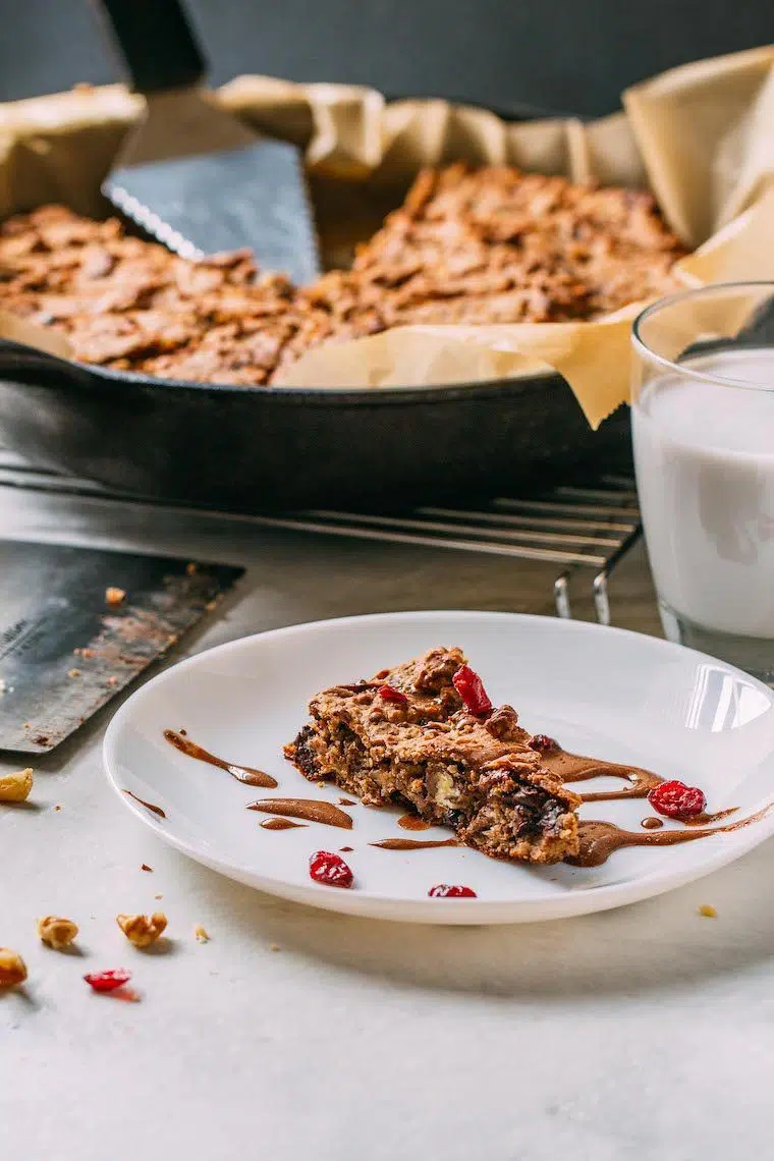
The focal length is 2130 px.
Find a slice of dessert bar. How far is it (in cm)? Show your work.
Pixel: (441, 757)
Endpoints: (316, 697), (575, 827)
Apparent size = √((575 - 316)² + (827 - 697)²) = 290 px
Actual size ≈ 8.8 cm
Distance from the camera = focal length × actual size / apparent size = 2130 × 8.8 / 290 = 64.6 cm
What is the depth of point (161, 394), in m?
0.775
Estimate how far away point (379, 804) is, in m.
0.652
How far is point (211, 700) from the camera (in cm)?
69.5
